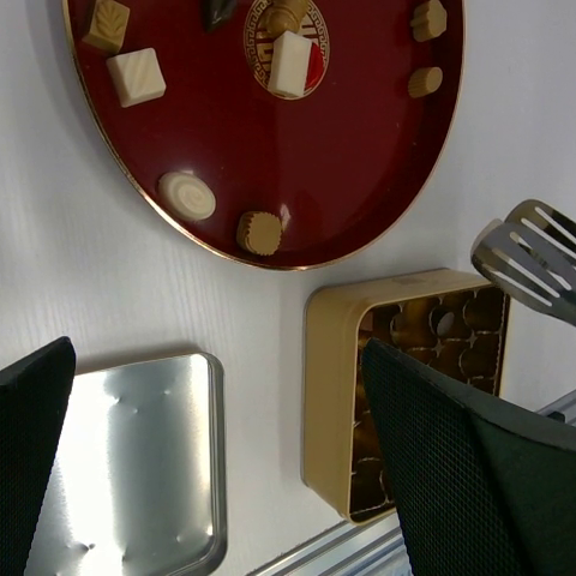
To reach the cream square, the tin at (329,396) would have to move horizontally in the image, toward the left.
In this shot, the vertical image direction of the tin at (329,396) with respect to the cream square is down.
